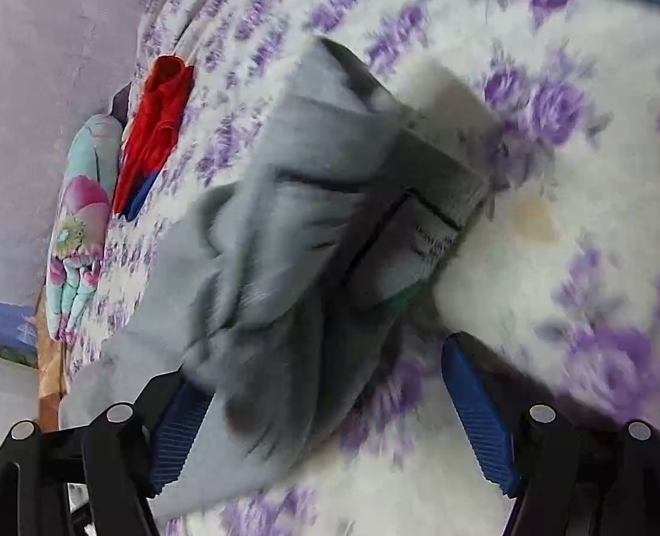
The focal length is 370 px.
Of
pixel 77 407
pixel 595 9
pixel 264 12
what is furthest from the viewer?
pixel 77 407

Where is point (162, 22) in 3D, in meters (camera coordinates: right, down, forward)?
(-0.321, -0.457, 0.530)

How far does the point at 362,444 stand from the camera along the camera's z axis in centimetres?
12.3

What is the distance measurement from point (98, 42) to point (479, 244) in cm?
87.3

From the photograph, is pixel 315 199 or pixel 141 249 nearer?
pixel 315 199

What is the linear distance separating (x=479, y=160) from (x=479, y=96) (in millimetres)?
26

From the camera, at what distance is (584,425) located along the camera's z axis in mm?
70

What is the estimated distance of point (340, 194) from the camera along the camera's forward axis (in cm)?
9.0

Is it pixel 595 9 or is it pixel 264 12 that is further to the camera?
pixel 264 12

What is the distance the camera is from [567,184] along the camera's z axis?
8.4 centimetres

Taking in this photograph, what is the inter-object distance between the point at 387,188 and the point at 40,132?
0.995 metres

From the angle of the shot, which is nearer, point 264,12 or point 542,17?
point 542,17

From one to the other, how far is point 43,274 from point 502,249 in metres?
1.387

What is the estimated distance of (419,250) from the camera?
0.362ft

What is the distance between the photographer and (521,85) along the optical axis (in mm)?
99

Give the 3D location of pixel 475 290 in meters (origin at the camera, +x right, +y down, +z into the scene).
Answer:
(0.042, 0.007, 0.102)

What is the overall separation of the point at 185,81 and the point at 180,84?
1.1 cm

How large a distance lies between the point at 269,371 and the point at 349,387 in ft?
0.102

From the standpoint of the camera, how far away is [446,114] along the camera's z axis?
0.121 m

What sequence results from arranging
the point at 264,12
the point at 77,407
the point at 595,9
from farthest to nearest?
the point at 77,407
the point at 264,12
the point at 595,9

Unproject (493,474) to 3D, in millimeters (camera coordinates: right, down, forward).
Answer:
(37, 48, 68)

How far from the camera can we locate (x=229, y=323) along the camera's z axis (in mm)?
101

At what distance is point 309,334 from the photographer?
116 millimetres
